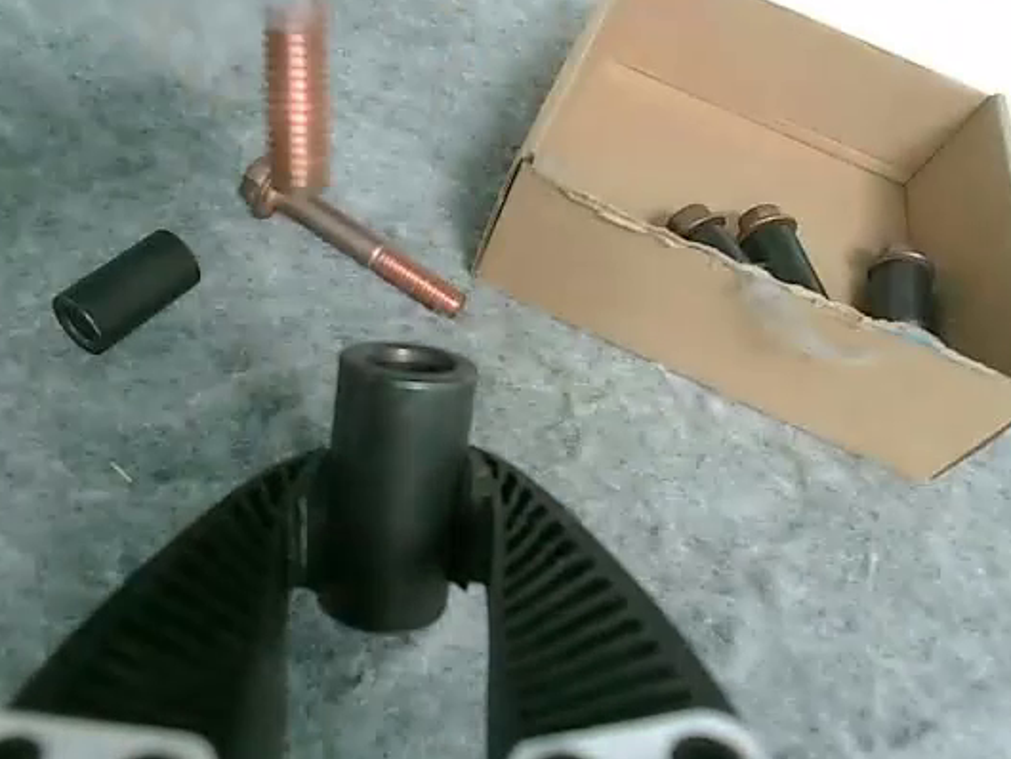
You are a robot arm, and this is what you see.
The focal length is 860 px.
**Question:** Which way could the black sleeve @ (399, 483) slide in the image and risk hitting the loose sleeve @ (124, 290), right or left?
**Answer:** left

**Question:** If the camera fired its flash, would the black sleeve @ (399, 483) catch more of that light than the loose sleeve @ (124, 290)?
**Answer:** yes

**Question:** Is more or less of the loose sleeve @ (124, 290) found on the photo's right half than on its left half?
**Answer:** less

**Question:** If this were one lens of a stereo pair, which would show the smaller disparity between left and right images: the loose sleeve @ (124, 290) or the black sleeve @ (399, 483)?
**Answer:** the loose sleeve

